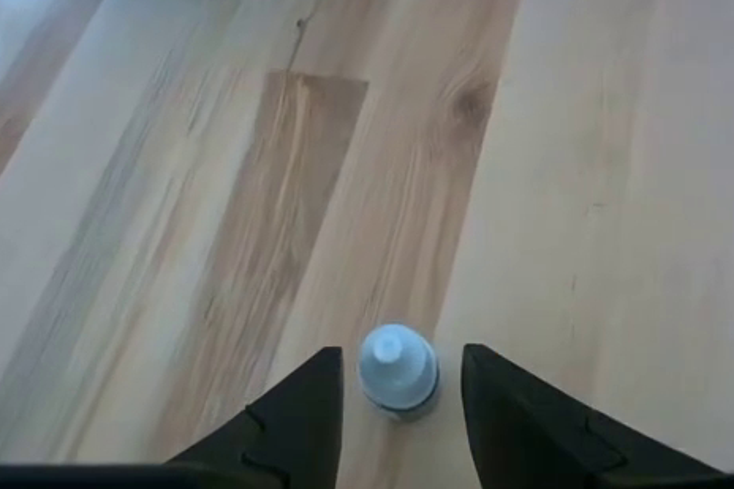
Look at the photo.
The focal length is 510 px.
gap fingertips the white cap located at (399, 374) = 1.0 cm
